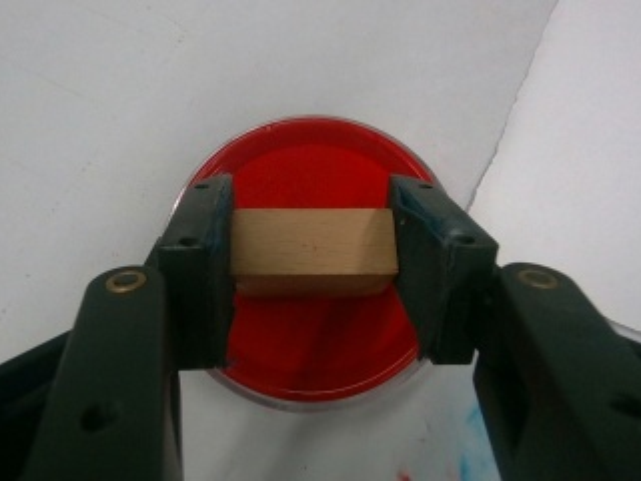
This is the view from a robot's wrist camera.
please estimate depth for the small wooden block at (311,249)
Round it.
9 cm
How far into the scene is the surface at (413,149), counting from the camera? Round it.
14 cm
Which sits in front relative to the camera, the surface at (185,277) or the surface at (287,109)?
The surface at (185,277)
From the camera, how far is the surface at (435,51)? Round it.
14 cm
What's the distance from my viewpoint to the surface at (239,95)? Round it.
14 cm
